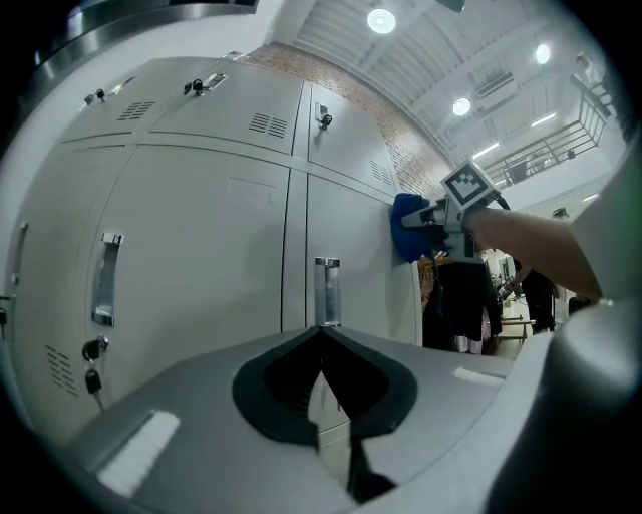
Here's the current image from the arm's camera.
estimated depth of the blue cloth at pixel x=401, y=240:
30 cm
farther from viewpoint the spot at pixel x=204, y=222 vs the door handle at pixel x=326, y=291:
the door handle at pixel x=326, y=291
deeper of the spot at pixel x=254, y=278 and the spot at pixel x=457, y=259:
the spot at pixel x=457, y=259
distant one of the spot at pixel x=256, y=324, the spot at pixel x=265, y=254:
the spot at pixel x=265, y=254
